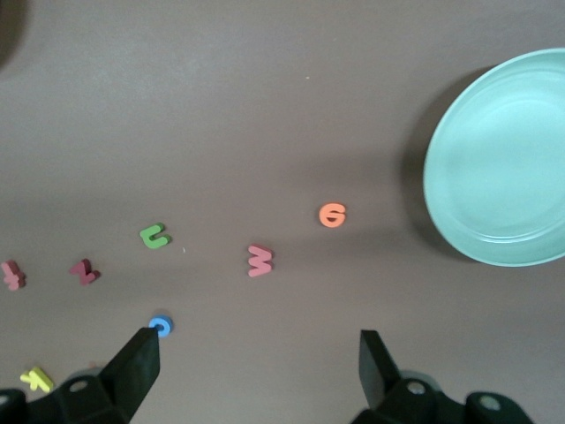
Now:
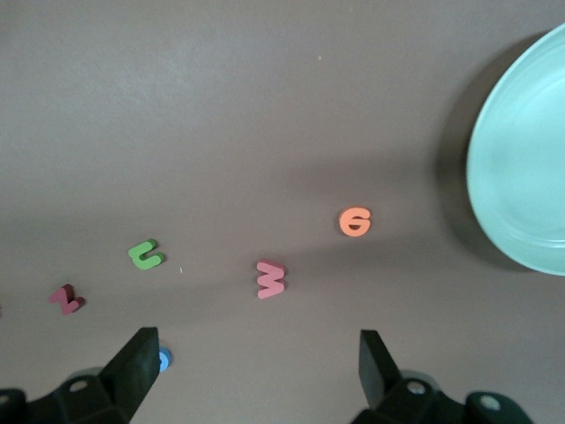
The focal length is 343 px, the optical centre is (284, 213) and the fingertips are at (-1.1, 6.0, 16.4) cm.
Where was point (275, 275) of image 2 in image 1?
[264, 257]
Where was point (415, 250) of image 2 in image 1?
[382, 241]
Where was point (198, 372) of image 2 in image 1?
[195, 339]
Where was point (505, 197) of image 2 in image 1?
[456, 200]
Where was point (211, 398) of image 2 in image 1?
[206, 363]
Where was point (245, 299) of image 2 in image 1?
[238, 277]
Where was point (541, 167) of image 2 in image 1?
[486, 176]
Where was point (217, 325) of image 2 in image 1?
[213, 298]
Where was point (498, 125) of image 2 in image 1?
[451, 140]
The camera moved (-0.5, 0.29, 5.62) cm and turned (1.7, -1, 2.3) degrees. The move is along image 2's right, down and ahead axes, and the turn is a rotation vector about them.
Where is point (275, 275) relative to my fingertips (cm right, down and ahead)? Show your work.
Match in image 1: (264, 257)
Lens distortion: small
Without the rotation = (264, 257) rotated by (-1.7, 1, -2.3) degrees = (272, 268)
Disparity in y = 268 - 275 = -7 px, too small to triangulate
Depth ≈ 30.7 cm
Right of the camera = (x - centre x) × depth / focal length = (275 - 284) × 30.7 / 343 = -0.8 cm
Down from the camera = (y - centre y) × depth / focal length = (275 - 213) × 30.7 / 343 = 5.5 cm
Offset = (right, down, depth) - fingertips = (-0.8, 5.5, 30.7) - (-1.1, 6.0, 16.4) = (0.3, -0.5, 14.3) cm
If I closed now, would that point be between the fingertips? no
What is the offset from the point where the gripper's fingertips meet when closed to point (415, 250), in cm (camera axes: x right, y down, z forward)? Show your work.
Match in image 1: (382, 241)
Lens distortion: small
Without the rotation = (382, 241) rotated by (-1.7, 1, -2.3) degrees = (390, 247)
Disparity in x = 390 - 415 = -25 px
Pixels from centre = 390 - 284 = 106 px
Depth = (focal length × move right - pixels from centre × move ahead) / disparity = (343 × (-0.5) - 106 × 5.62) / (-25) = (-171.5 - 595.72) / (-25) = -767.22 / (-25) = 30.7 cm
Right of the camera = (x - centre x) × depth / focal length = (415 - 284) × 30.7 / 343 = 11.7 cm
Down from the camera = (y - centre y) × depth / focal length = (250 - 213) × 30.7 / 343 = 3.3 cm
Offset = (right, down, depth) - fingertips = (11.7, 3.3, 30.7) - (-1.1, 6.0, 16.4) = (12.8, -2.7, 14.3) cm
If I closed now, would that point be between the fingertips? no
